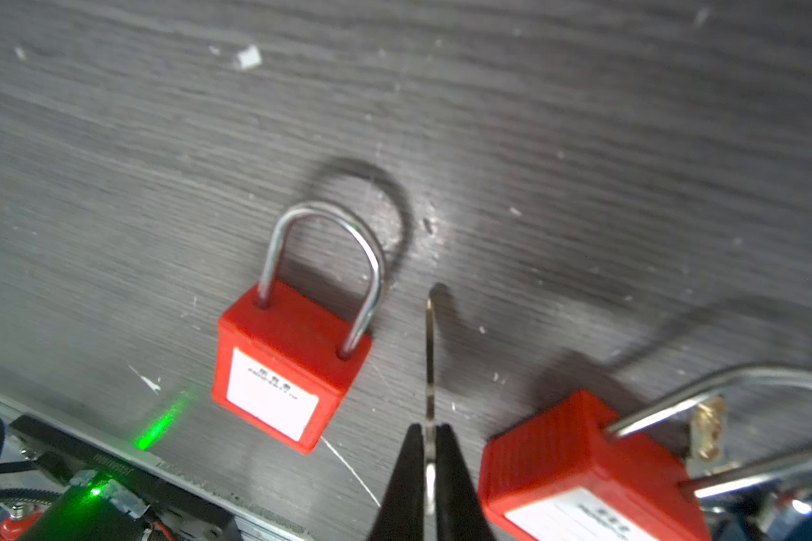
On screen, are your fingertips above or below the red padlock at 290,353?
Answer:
The fingertips appear below the red padlock at 290,353 in the photo.
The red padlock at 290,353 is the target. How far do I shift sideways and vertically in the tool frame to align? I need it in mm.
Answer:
Go 37mm to the left and 26mm up.
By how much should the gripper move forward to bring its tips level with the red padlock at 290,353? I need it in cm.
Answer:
Roughly 0.6cm.
